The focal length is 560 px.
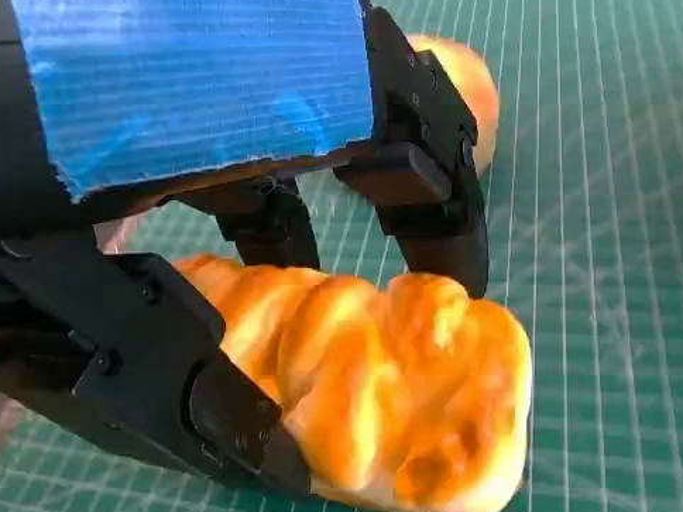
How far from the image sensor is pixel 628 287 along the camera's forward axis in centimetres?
18.2

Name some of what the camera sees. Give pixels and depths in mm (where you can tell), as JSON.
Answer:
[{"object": "loaf", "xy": [388, 388], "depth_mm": 132}, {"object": "bun", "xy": [466, 78]}]

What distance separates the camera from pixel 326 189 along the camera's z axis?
25.1 cm

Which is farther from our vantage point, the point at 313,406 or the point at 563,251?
the point at 563,251

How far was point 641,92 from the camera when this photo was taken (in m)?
0.242

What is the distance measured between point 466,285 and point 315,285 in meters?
0.040

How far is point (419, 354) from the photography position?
5.24 inches

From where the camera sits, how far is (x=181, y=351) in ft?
0.291

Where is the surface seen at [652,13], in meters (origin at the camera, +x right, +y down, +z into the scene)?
(0.164, -0.128, 0.278)

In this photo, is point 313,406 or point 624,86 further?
point 624,86

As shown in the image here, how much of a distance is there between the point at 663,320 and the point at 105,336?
16.5 cm

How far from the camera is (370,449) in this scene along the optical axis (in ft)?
0.414

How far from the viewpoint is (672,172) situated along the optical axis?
8.18 inches

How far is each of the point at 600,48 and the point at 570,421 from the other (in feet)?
0.656

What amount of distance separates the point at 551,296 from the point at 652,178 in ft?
0.231

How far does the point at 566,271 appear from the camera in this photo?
19.2 centimetres

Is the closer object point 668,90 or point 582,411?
point 582,411

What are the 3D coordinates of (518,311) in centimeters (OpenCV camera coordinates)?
(6.0, 1.9, 18.6)
